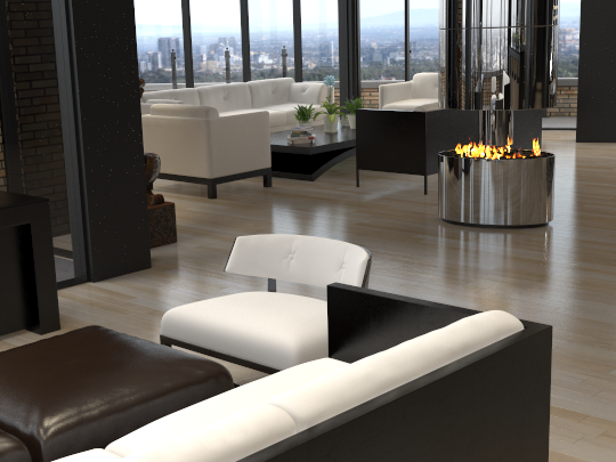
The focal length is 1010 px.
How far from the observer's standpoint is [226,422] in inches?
84.8

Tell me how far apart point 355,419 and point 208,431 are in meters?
0.36

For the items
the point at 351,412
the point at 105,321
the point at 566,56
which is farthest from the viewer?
the point at 566,56

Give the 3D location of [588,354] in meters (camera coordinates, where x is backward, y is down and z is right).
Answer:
(-4.92, 0.59, 1.34)

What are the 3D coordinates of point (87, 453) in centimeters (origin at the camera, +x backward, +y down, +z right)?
(-269, 61, -60)

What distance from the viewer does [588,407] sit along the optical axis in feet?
14.0

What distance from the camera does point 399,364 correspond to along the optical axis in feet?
8.26

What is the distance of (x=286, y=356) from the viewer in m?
3.84

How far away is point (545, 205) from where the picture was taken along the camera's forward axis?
771 cm

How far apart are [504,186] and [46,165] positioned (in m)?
3.41

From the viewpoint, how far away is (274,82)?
12872 millimetres

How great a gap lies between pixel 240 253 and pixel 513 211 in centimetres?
362

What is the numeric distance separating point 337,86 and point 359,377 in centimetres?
1214

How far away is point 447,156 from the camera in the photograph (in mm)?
7857

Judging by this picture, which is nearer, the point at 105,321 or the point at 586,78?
the point at 105,321

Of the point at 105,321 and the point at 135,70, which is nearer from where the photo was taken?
the point at 105,321

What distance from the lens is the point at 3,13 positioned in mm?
5875

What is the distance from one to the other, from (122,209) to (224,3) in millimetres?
6522

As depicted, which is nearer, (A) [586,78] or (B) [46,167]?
(B) [46,167]

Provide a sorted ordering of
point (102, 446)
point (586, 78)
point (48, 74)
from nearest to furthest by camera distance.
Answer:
point (102, 446) → point (48, 74) → point (586, 78)

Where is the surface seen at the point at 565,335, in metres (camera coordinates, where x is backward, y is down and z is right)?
(-5.20, 0.53, 1.30)

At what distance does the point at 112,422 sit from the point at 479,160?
16.4ft

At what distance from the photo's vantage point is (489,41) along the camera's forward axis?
746 centimetres
